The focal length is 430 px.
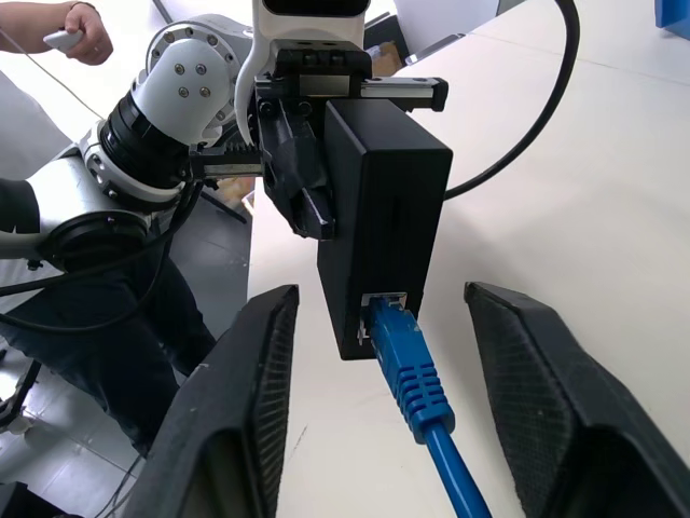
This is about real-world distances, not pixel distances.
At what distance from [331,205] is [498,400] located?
0.204ft

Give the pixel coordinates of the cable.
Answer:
(415, 394)

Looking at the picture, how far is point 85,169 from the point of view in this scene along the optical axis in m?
0.26

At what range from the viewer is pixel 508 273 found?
0.25m

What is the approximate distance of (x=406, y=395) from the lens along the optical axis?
0.282 feet

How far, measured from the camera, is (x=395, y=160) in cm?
9.1

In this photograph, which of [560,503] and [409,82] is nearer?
[560,503]

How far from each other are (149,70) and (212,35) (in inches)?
1.59

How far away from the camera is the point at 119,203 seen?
0.856ft

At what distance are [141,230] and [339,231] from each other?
0.21 metres

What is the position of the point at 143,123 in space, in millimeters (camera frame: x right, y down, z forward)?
(-106, -73, 229)

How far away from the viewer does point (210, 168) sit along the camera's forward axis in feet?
0.55

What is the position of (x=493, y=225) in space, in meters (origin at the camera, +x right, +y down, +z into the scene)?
(0.104, -0.023, 0.285)

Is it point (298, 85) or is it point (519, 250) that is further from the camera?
point (519, 250)

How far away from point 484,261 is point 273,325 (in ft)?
0.69

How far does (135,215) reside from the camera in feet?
0.88

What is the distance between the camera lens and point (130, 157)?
240 millimetres

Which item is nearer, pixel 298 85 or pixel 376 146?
pixel 376 146
